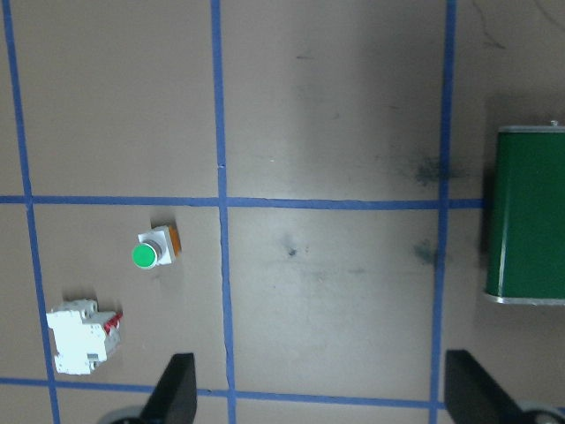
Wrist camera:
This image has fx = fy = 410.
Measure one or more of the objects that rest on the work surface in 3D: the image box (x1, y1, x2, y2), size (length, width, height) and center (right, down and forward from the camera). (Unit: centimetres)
1. white circuit breaker: [47, 299, 122, 375]; [8.0, 7.1, 4.2]; [-23.2, 14.7, 49.3] cm

